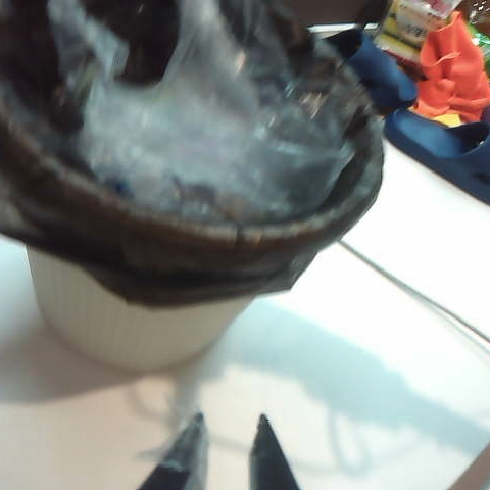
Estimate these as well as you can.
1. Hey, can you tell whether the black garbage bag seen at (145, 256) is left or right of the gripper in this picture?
Left.
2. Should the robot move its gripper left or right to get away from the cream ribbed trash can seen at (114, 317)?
Right.
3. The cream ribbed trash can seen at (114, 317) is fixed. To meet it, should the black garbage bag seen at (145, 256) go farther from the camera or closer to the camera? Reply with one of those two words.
Farther.
